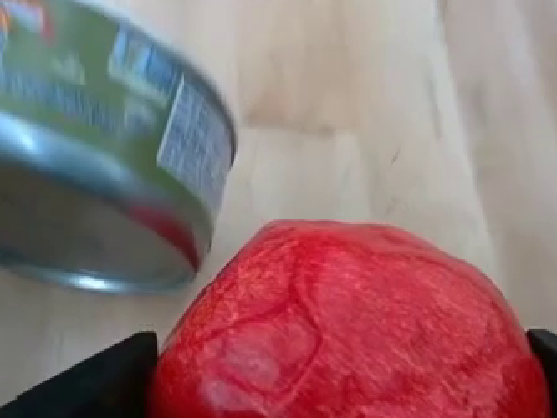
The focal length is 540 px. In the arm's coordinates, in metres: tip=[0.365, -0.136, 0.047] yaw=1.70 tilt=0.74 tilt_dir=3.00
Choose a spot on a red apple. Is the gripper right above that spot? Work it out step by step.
Red apple: at (352, 395)
Where the gripper would land: (346, 352)
Offset right in the image ≈ -0.009 m
Offset up in the image ≈ -0.012 m
Image right, in the arm's axes = (cos(yaw), sin(yaw)) = (cos(1.70), sin(1.70)) = (-0.129, 0.992)
Image up, in the arm's axes = (-sin(yaw), cos(yaw)) = (-0.992, -0.129)
Move = offset right × image right + offset up × image up = -0.009 × (-0.129, 0.992) + (-0.012) × (-0.992, -0.129) = (0.013, -0.007) m
Target = tip + move = (0.365, -0.136) + (0.013, -0.007) = (0.378, -0.143) m
Length of the move = √(0.013² + (-0.007)²) = 0.015 m
Lined up (within 0.02 m)? 0.015 < 0.02, so yes
